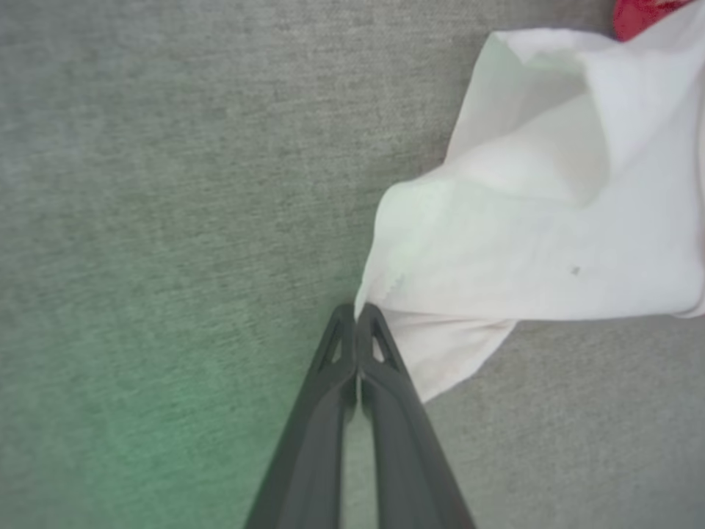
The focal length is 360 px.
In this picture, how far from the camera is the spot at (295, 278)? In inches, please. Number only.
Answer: 3.7
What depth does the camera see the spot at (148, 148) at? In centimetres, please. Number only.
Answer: 8.5
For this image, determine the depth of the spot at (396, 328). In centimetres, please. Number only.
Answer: 10.0
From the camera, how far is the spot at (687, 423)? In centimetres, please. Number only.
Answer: 13.6
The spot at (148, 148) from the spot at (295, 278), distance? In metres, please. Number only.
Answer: 0.047
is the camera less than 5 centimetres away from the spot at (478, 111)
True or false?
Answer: false
